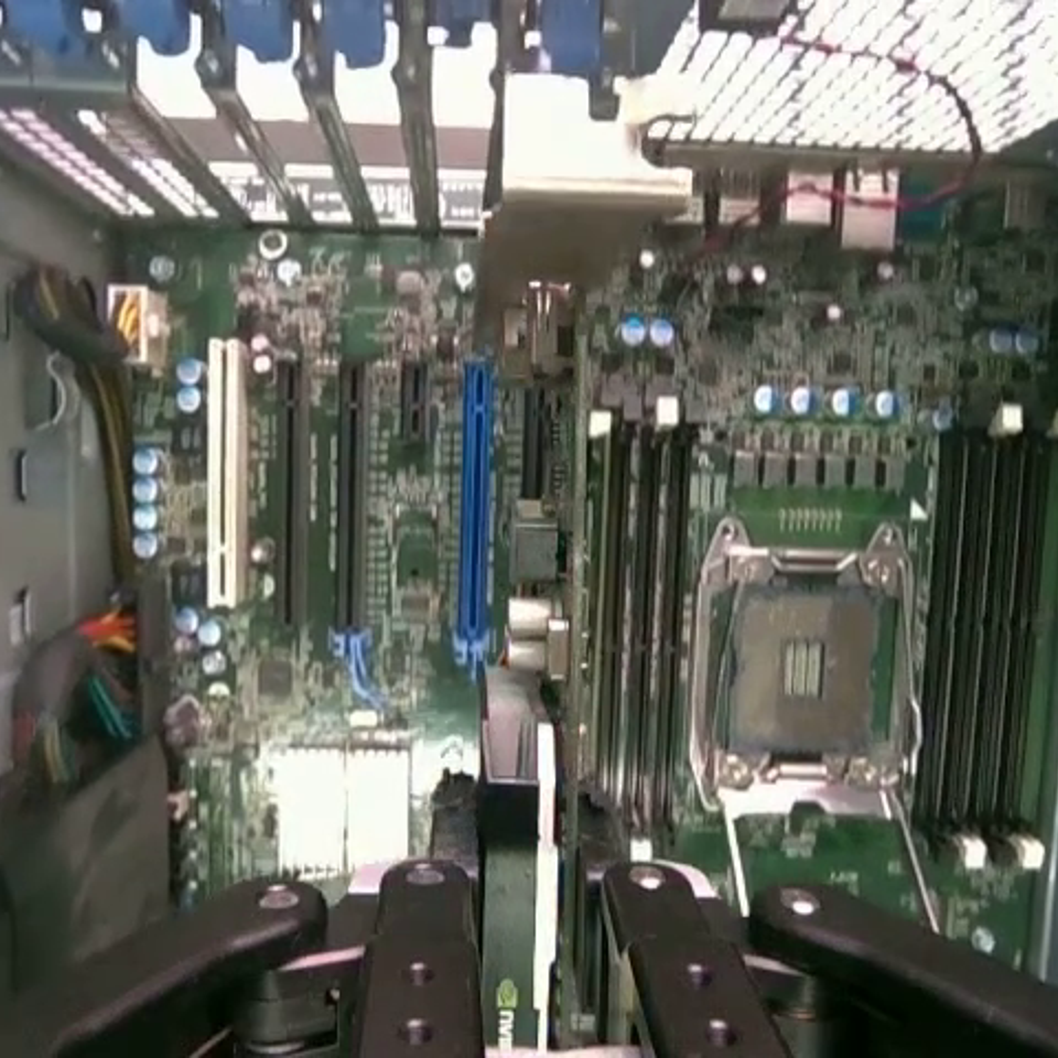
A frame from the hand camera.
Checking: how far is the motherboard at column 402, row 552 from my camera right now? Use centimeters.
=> 29.6 centimeters, roughly.
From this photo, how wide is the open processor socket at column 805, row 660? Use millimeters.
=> 78 millimeters or so.
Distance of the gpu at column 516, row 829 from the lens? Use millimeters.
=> About 126 millimeters from the camera.
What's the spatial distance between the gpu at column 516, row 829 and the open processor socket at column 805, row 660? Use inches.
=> Close to 8.1 inches.
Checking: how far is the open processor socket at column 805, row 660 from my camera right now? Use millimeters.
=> About 302 millimeters.
